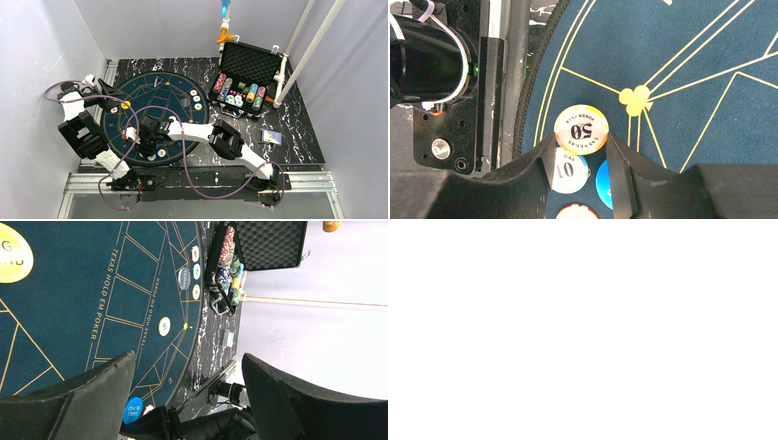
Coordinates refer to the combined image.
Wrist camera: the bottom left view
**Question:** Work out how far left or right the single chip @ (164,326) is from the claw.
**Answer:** 5.2 cm left, roughly.

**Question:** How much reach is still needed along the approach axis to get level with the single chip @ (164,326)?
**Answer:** About 19.5 cm, forward only.

